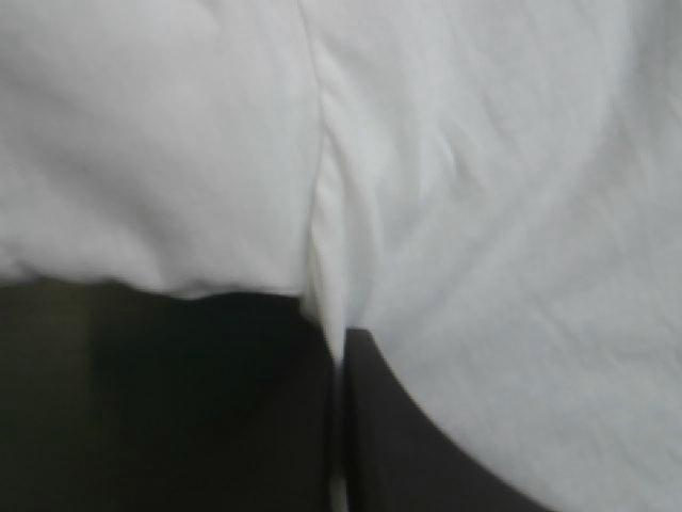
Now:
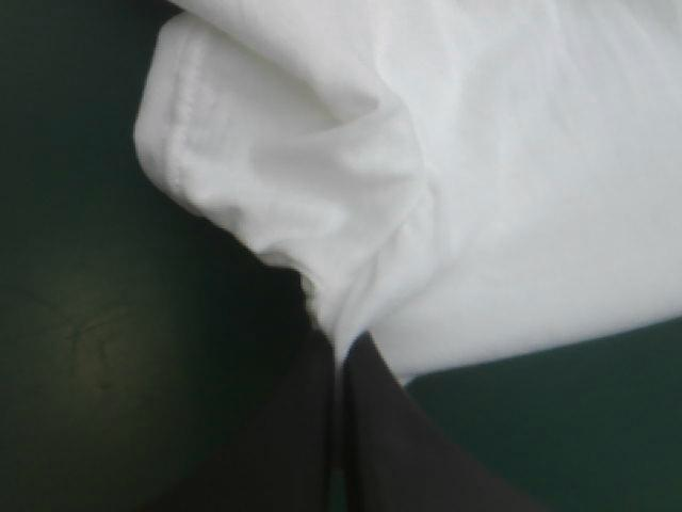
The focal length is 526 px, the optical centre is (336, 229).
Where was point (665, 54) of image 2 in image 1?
out of view
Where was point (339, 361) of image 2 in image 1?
on the gripper
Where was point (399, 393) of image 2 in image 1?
on the gripper
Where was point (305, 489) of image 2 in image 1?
on the gripper
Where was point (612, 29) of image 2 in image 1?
out of view
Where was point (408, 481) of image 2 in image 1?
on the gripper
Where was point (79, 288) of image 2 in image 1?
out of view
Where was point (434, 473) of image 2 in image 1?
on the gripper
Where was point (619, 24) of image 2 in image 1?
out of view
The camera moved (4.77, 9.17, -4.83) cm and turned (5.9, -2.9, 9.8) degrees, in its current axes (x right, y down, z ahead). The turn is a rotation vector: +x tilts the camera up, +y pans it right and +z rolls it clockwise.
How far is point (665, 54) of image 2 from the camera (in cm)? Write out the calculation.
Match in image 1: out of view, so can't triangulate
Estimated depth: about 16.9 cm
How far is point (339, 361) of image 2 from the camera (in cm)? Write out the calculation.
Match in image 1: it moves with the camera, so can't triangulate
Estimated depth: about 10.1 cm
